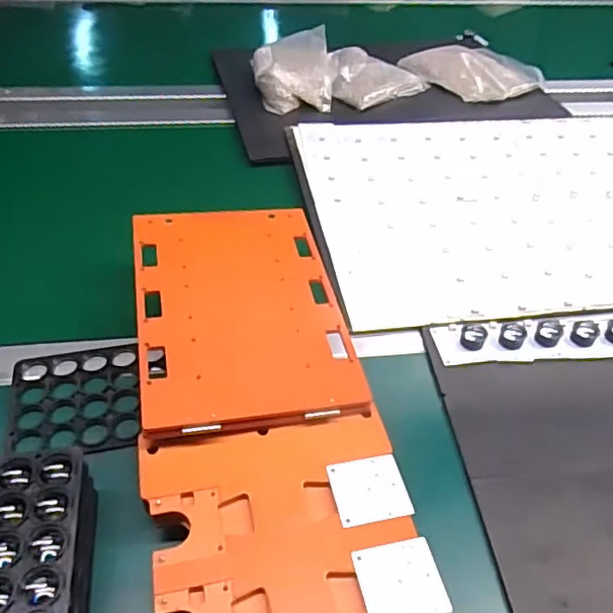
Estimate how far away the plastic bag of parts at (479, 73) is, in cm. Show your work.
Opposite edges: (397, 64), (544, 82)
Actual span: about 23.5 cm
Apparent span = sqrt((544 - 397)^2 + (82 - 64)^2) = 148 px
Focal length: about 590 px
Distance = focal length * actual span / apparent span = 590 * 23.5 / 148 = 93.7 cm
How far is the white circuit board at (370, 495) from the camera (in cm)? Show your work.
Opposite edges: (333, 499), (405, 485)
Actual span: about 4.8 cm
Apparent span = sqrt((405 - 333)^2 + (499 - 485)^2) = 73 px
Distance = focal length * actual span / apparent span = 590 * 4.8 / 73 = 38.8 cm
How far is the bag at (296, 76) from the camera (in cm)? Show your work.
Opposite edges: (321, 25), (321, 112)
Actual span: about 12.8 cm
Apparent span = 112 - 25 = 87 px
Distance = focal length * actual span / apparent span = 590 * 12.8 / 87 = 86.8 cm
